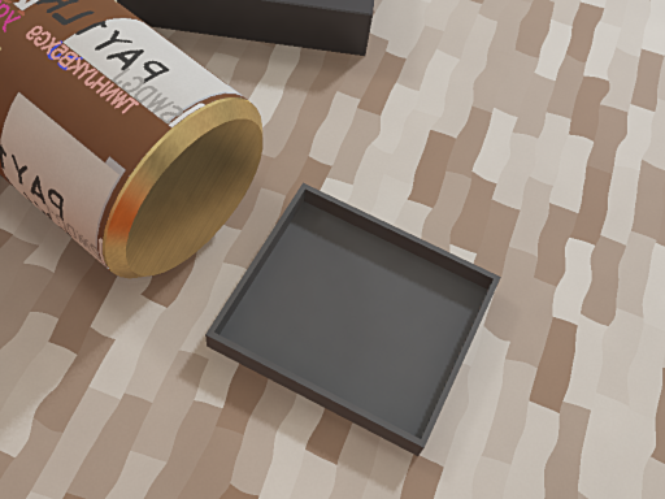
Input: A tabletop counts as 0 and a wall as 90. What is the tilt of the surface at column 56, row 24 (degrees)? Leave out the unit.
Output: 2
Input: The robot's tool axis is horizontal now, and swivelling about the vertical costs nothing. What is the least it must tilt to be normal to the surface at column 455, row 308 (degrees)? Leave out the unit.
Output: 90
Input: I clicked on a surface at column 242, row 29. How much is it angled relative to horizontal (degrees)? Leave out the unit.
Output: 90
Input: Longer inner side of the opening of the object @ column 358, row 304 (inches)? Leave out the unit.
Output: 3
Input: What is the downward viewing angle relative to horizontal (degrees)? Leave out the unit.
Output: 61
